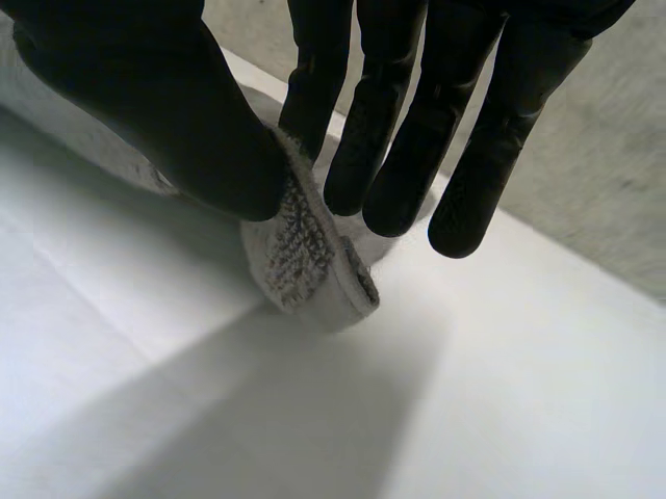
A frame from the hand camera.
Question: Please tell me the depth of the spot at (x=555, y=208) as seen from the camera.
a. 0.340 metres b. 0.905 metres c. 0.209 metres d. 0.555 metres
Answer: d

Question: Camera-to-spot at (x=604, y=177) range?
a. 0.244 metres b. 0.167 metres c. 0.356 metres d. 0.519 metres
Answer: d

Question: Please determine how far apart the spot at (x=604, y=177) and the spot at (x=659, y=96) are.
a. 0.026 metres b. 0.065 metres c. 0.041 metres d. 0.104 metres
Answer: d

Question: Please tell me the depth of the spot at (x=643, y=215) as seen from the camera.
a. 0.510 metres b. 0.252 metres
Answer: a

